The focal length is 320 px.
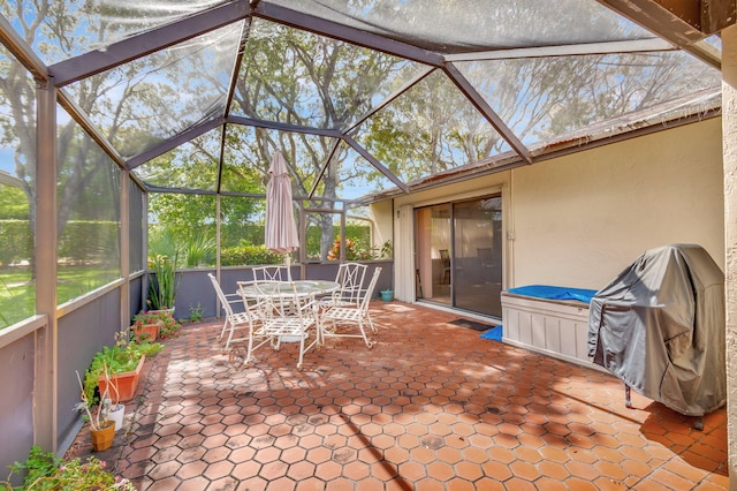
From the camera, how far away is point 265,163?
243 inches

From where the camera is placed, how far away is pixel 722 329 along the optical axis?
241cm

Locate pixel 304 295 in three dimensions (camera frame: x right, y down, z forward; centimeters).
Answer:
(-75, 59, 376)

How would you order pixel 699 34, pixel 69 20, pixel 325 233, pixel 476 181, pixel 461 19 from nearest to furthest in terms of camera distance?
1. pixel 699 34
2. pixel 69 20
3. pixel 461 19
4. pixel 476 181
5. pixel 325 233

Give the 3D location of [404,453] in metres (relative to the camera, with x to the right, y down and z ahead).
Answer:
(0.23, 1.33, 2.05)

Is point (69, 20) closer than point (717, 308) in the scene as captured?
Yes

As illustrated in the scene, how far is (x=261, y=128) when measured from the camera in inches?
202

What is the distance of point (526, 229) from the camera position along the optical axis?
481 cm

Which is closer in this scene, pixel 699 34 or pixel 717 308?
pixel 699 34

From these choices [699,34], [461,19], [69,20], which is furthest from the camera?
[461,19]

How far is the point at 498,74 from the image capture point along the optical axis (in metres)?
3.12

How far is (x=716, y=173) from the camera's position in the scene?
9.90ft

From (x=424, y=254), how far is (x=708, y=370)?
5.09m

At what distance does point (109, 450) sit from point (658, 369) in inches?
149

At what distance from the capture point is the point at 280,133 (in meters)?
5.62

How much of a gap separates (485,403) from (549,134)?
3.05 metres

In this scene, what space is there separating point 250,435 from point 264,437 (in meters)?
0.11

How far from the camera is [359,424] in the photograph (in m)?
2.39

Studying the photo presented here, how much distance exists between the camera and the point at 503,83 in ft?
10.6

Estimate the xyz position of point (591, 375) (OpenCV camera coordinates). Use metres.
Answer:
(2.26, 1.31, 3.25)

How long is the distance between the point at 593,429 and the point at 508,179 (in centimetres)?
369

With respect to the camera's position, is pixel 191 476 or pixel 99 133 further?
pixel 99 133

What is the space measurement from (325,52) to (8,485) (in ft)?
12.6
